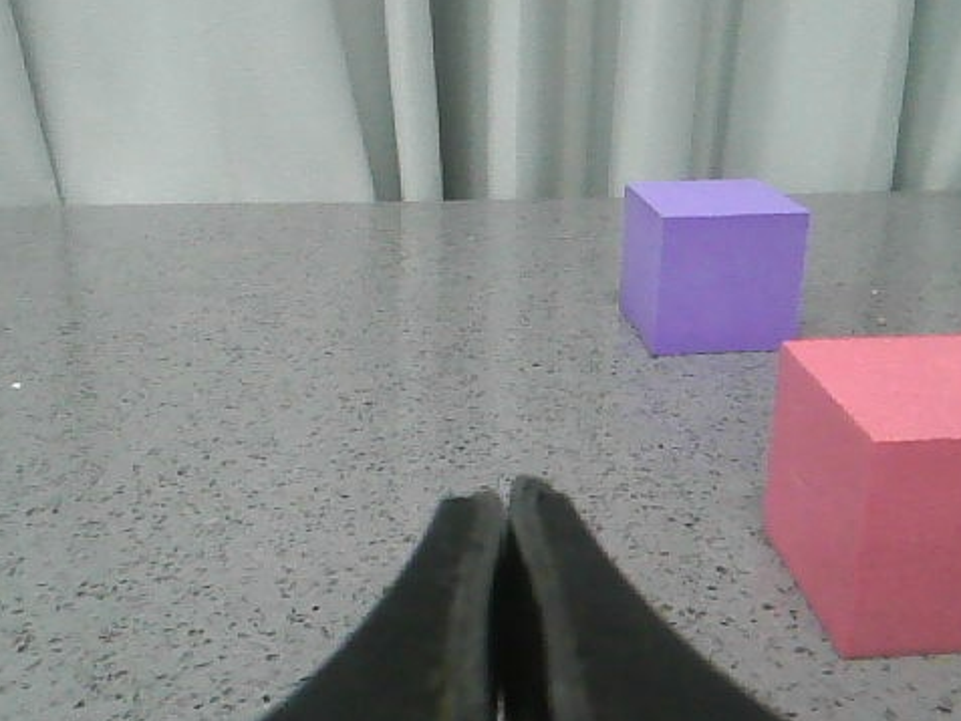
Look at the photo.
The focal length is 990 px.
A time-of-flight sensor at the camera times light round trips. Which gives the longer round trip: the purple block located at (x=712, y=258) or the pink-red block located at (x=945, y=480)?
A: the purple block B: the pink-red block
A
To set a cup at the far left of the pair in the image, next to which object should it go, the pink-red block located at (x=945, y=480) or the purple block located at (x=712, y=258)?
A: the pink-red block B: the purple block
B
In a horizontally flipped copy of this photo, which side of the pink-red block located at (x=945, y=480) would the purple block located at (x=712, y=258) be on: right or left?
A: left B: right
B
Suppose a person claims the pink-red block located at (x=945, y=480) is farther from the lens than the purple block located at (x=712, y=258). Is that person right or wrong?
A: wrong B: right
A
